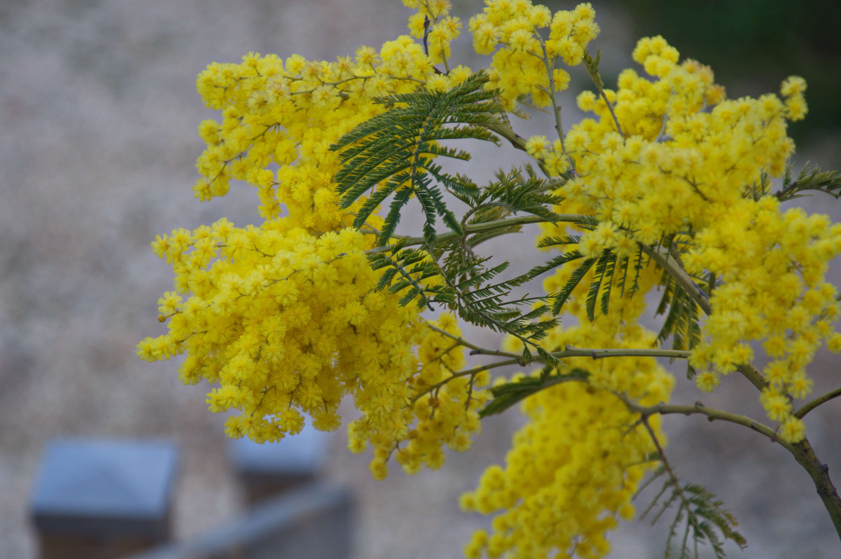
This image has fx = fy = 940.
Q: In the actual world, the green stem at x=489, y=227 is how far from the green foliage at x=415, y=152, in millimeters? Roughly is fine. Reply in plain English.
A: I get 49 millimeters.
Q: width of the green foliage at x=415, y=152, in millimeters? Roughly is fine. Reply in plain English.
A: Roughly 71 millimeters.
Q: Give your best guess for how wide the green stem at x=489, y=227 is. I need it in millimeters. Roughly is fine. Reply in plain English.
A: It measures about 4 millimeters.
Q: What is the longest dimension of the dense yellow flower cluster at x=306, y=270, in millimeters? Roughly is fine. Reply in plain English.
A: Best guess, 200 millimeters.
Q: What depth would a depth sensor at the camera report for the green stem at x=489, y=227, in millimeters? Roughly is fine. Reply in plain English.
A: Looks like 439 millimeters.
